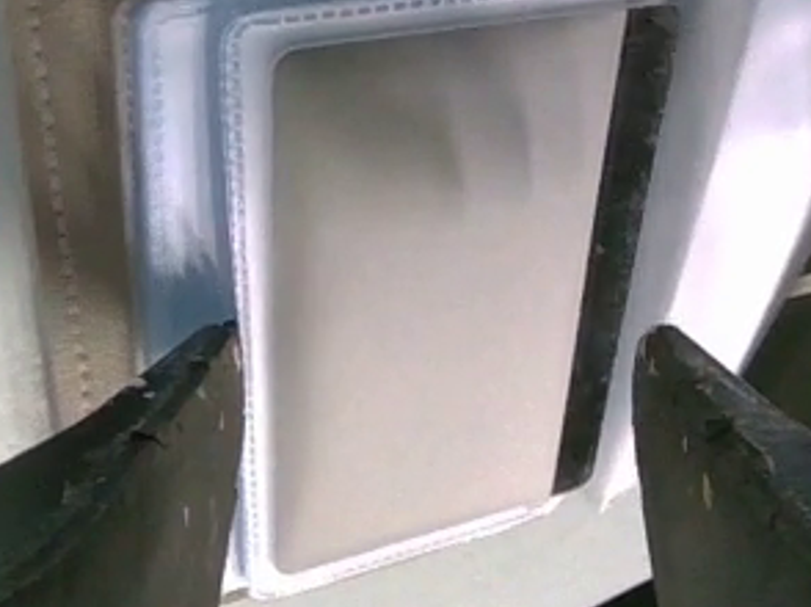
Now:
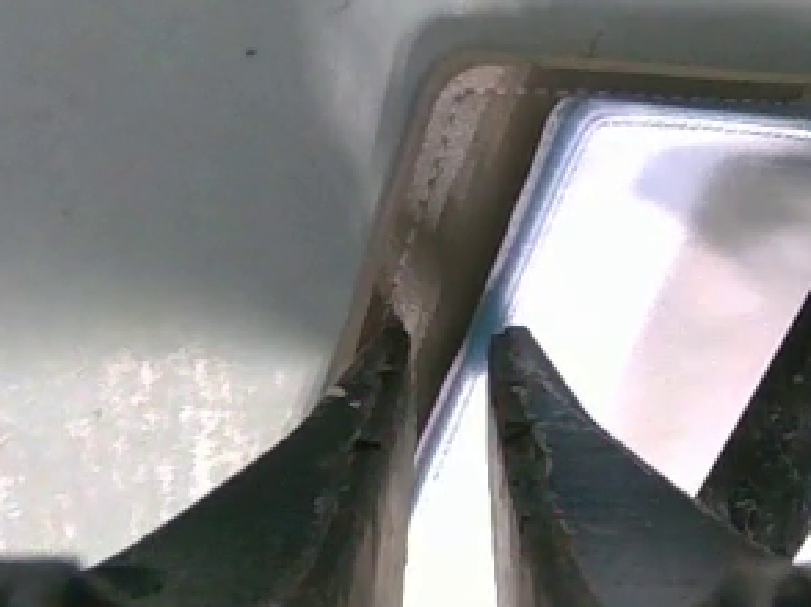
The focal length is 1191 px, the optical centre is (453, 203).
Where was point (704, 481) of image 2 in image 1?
[567, 384]
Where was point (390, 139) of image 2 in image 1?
[15, 41]
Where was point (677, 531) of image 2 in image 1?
on the gripper
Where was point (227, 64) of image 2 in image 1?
out of view
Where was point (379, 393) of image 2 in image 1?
on the gripper
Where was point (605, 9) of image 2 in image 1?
out of view
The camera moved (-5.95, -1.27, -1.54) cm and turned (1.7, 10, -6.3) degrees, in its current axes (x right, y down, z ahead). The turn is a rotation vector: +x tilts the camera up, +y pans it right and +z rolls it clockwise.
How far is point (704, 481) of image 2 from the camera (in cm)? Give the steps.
Match in image 1: (567, 384)
Lens distortion: small
Without the rotation = (567, 384) rotated by (-1.7, -10, 6.3) degrees = (336, 420)
Disparity in x = 336 - 704 = -368 px
Pixels from centre = 336 - 453 = -117 px
Depth = (focal length * move right - pixels from centre * move ahead) / disparity = (1191 * (-5.95) - (-117) * (-1.54)) / (-368) = (-7086.45 - 180.18) / (-368) = -7266.63 / (-368) = 19.7 cm
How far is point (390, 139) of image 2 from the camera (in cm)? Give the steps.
Match in image 1: (15, 41)
Lens distortion: small
Without the rotation = (15, 41) rotated by (-1.7, -10, 6.3) degrees = (-216, 2)
Disparity in x = -216 - 390 = -606 px
Pixels from centre = -216 - 453 = -669 px
Depth = (focal length * move right - pixels from centre * move ahead) / disparity = (1191 * (-5.95) - (-669) * (-1.54)) / (-606) = (-7086.45 - 1030.26) / (-606) = -8116.71 / (-606) = 13.4 cm
